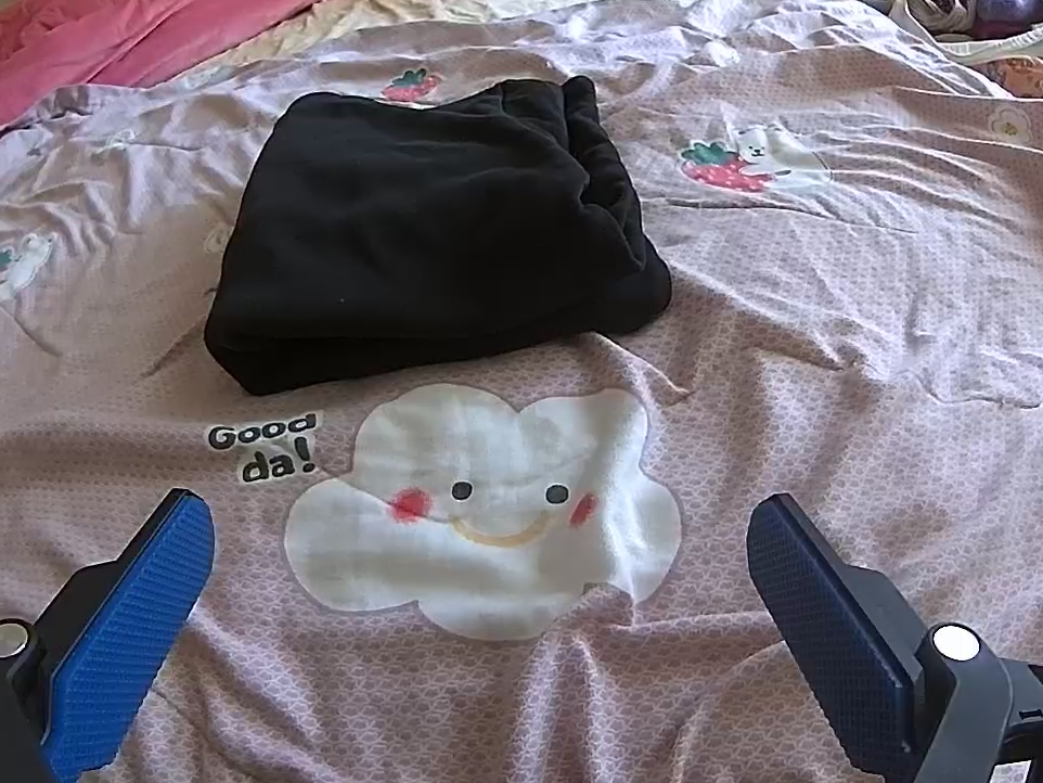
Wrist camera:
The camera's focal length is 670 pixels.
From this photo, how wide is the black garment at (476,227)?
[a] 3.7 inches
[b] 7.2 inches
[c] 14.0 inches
b
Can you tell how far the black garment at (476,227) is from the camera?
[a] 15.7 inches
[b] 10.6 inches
b
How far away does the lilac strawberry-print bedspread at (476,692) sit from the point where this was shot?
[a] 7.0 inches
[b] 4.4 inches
a
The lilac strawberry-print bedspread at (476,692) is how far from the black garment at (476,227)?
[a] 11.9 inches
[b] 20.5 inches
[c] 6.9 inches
c
